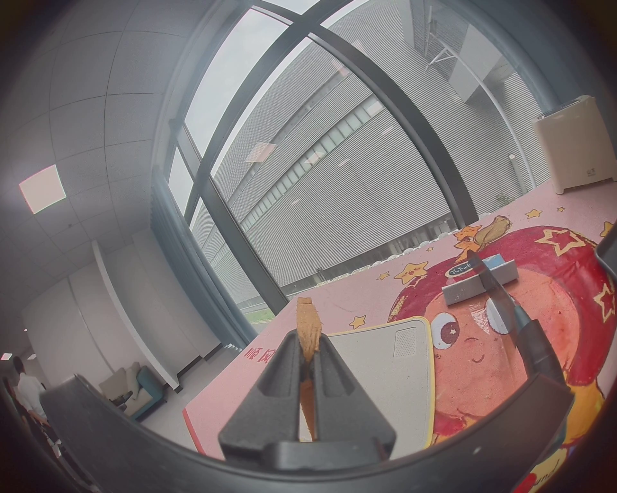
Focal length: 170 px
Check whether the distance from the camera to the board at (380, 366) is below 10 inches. yes
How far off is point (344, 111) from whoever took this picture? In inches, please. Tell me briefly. About 26.9 inches from the camera.
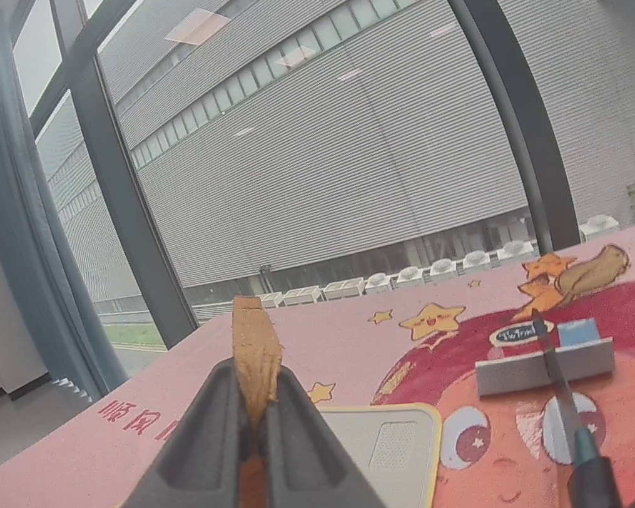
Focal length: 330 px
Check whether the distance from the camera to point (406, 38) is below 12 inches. no
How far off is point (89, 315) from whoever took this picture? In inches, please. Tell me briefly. About 60.9 inches from the camera.
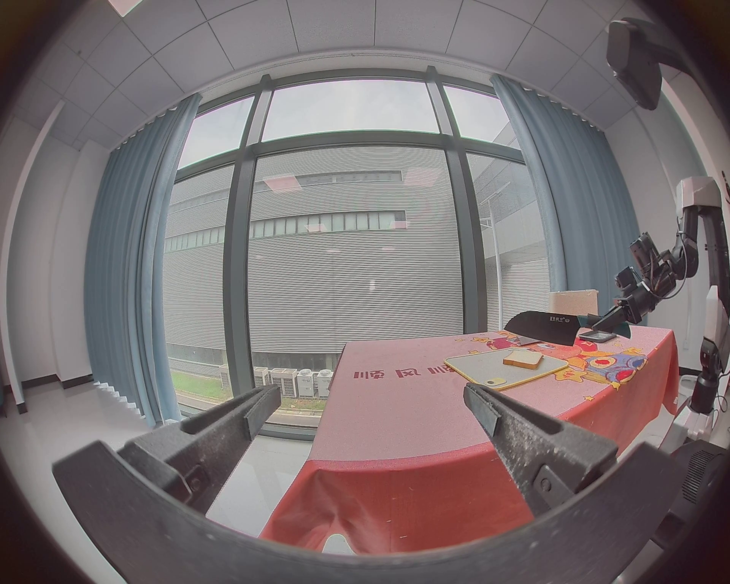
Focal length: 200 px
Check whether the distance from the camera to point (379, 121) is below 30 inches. no
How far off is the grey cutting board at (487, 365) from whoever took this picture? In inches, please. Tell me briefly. About 15.2 inches from the camera.
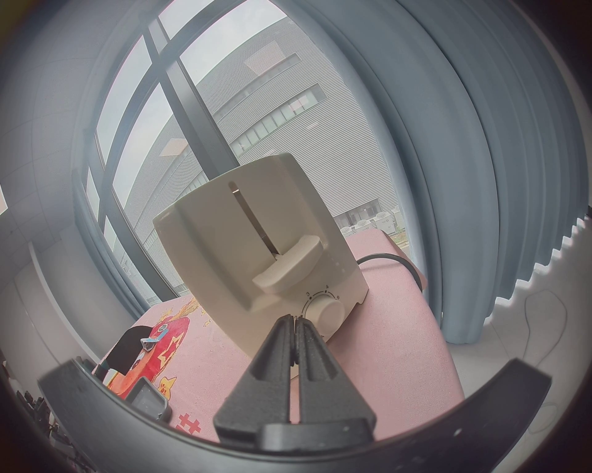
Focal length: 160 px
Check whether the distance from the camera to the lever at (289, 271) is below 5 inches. yes
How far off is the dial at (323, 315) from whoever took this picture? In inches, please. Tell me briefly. About 4.1 inches from the camera.
